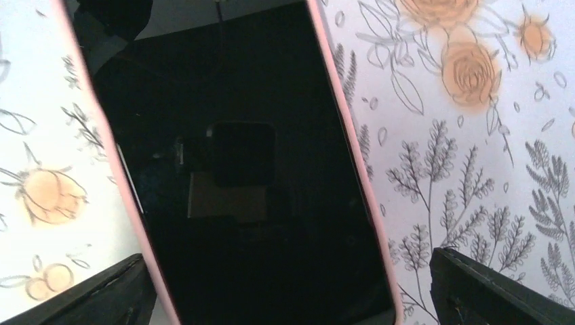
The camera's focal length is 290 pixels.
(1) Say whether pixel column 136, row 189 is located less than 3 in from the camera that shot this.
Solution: Nope
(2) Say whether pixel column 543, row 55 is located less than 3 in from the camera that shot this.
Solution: Nope
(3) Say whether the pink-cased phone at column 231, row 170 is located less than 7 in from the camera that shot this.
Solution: Yep
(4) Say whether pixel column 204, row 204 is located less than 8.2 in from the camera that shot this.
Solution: Yep
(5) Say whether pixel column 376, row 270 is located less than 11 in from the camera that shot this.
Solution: Yep
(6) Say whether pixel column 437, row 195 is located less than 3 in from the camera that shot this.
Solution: Nope
